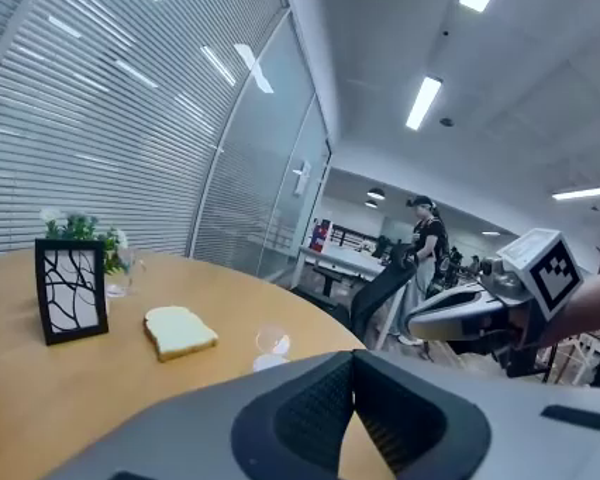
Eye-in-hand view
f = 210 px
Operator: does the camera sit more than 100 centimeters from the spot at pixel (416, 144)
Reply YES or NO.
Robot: YES
